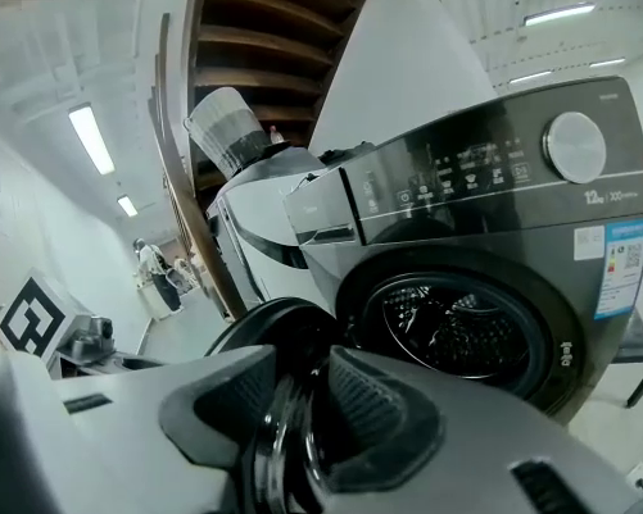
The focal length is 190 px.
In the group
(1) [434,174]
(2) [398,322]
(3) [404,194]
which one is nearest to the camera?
(1) [434,174]

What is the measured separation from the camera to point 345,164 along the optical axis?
0.916 feet

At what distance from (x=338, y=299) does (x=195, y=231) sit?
1.53 m

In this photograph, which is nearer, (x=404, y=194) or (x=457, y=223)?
(x=457, y=223)

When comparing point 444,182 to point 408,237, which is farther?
point 408,237

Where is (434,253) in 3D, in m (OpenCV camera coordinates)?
(0.150, -0.005, 0.241)

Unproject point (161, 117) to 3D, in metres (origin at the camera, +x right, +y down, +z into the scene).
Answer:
(-1.268, -1.129, 1.050)

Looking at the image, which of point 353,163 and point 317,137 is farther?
point 317,137

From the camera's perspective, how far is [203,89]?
0.86 meters

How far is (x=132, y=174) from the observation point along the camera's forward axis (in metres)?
2.28

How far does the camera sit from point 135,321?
2.32 meters

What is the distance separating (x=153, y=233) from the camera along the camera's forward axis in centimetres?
429.1

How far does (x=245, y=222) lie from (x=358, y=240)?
2.030ft

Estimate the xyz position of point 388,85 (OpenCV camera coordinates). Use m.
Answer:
(0.561, -1.377, 1.220)

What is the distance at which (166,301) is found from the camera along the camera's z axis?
10.657ft

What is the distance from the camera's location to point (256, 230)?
0.78 meters

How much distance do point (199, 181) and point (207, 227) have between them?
1.344ft

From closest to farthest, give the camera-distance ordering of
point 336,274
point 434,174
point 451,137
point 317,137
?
point 451,137, point 434,174, point 336,274, point 317,137

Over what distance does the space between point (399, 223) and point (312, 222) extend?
186 millimetres

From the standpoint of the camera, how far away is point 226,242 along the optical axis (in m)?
0.97

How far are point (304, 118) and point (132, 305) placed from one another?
155.66 inches

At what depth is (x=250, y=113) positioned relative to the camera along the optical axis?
849mm

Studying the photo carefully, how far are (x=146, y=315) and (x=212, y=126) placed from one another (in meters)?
3.97
